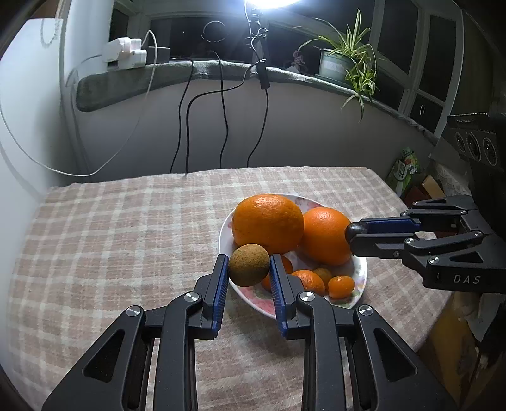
Query: Viewing this photo on a small screen that starts at the top and scrolls down, which of the potted plant or the round brown fruit at (249, 265) comes into view first?
Result: the potted plant
Query: Does moving the checked cloth at (126, 228) to the image centre require decreasing its x-coordinate?
Result: no
Query: If the round brown fruit at (249, 265) is going to bump into the green packet at (403, 169) by moving sideways, it has to move which way in the picture, left or right?
Result: right
Query: If the potted plant and the round brown fruit at (249, 265) were towed in a line straight toward the camera, would the round brown fruit at (249, 265) be in front?
Result: yes
Query: To slide the checked cloth at (126, 228) toward the centre of the photo, which side of it should I push, right or left?
Result: left
Query: Starting at the round brown fruit at (249, 265) and applying the offset to the potted plant twice, on which side of the potted plant do you land, left or right?
Result: right
